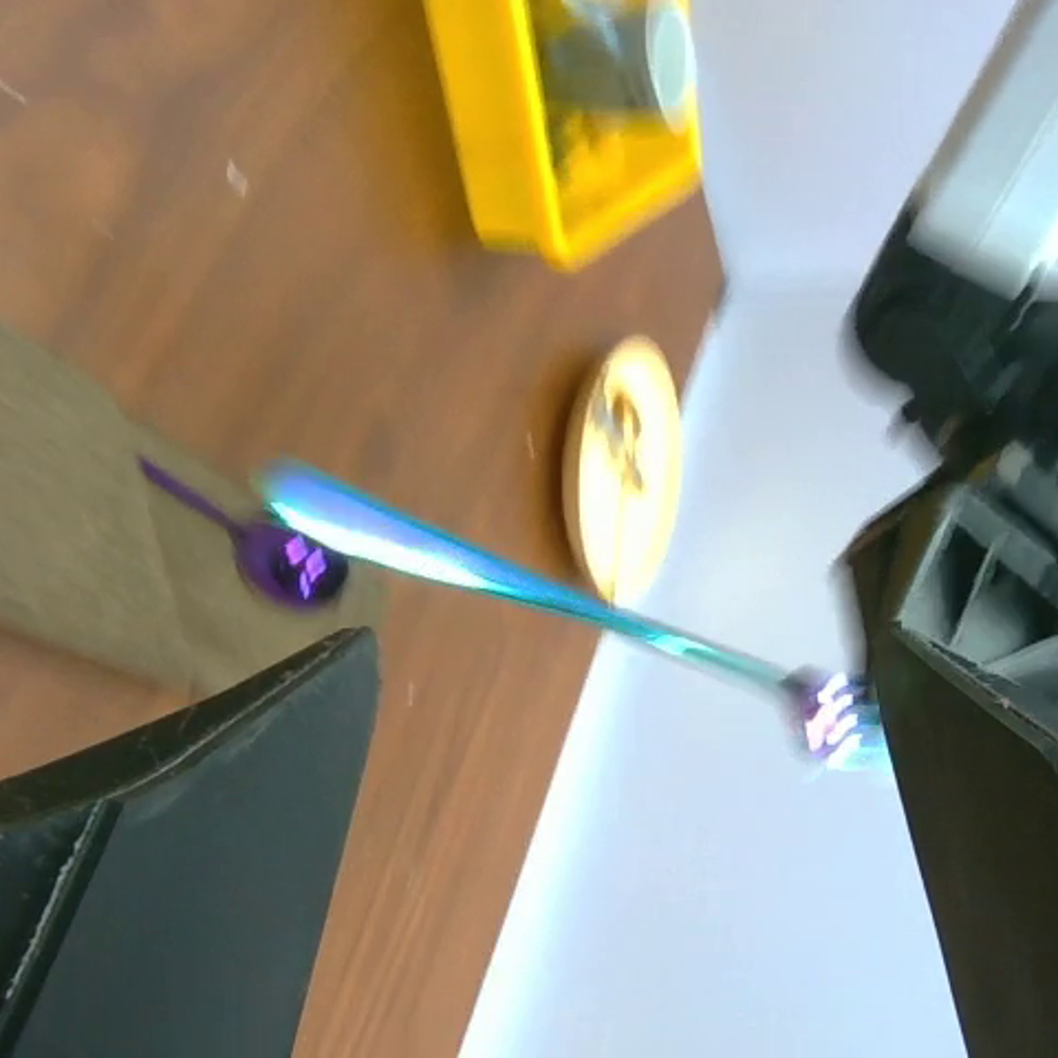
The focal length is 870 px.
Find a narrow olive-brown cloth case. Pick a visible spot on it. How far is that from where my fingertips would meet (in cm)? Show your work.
Where the fingertips would meet: pixel (624, 647), depth ≈ 14.9 cm
Narrow olive-brown cloth case: pixel (45, 538), depth ≈ 27.3 cm
Ahead = object depth - fingertip depth = 27.3 - 14.9 = 12.4 cm
Right of the fingertips ≈ -18.6 cm
Down from the fingertips ≈ -1.9 cm
Total distance = √(ahead² + right² + down²) = √(12.4² + (-18.6)² + (-1.9)²) = 22.4 cm
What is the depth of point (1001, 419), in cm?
35.6
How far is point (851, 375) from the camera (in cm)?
86.8
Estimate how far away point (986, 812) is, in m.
0.10
